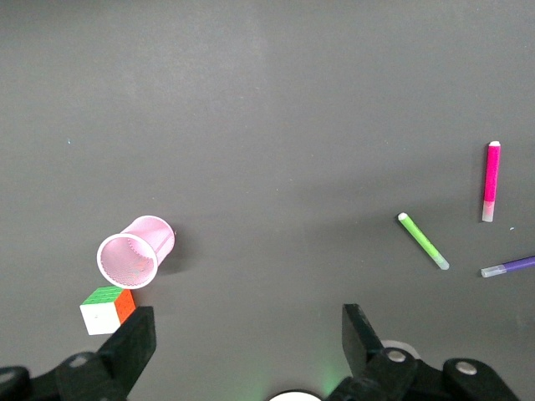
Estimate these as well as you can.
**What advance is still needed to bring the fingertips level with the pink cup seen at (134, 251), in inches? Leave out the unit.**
14.9

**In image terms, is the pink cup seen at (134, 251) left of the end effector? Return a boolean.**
True

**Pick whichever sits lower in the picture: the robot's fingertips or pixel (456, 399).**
Pixel (456, 399)

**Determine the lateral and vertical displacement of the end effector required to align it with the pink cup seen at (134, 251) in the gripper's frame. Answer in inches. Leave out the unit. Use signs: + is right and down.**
-8.7, 2.0

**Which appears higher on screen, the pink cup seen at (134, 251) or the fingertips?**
The pink cup seen at (134, 251)

